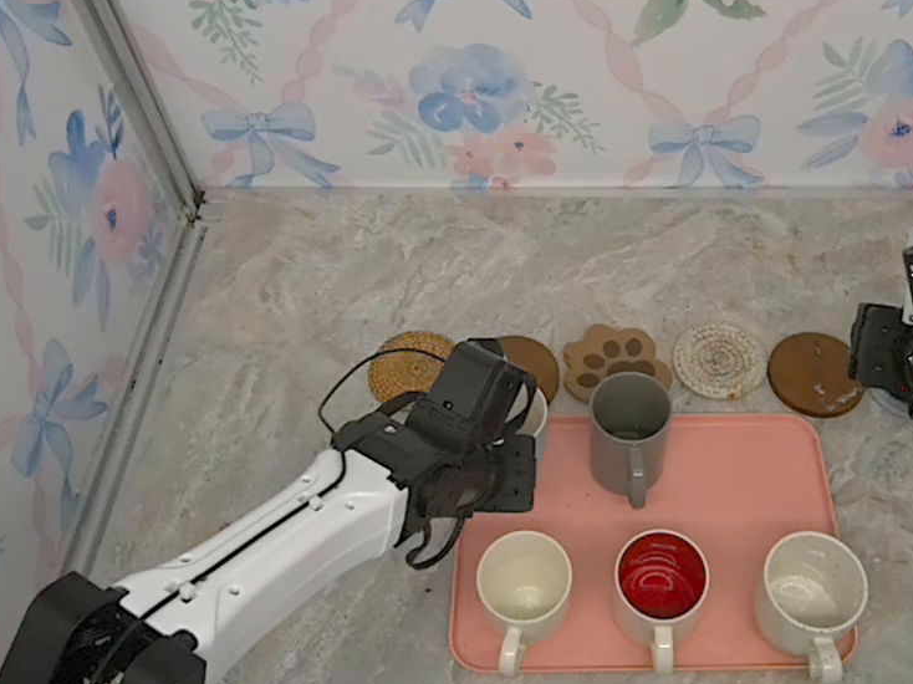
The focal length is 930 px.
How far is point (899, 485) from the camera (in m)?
0.969
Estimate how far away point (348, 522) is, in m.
0.553
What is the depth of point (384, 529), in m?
0.587
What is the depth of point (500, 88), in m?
1.144
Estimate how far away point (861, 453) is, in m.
0.996
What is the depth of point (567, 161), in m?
1.230
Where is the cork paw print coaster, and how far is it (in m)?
(591, 358), 1.063 m
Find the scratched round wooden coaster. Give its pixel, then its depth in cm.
(812, 372), 105.0 cm
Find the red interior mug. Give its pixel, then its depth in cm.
(663, 576), 88.3 cm
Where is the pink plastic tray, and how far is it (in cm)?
(735, 486), 95.9 cm
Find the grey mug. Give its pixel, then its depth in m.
(631, 412), 0.909 m
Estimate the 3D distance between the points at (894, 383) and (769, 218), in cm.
48.9
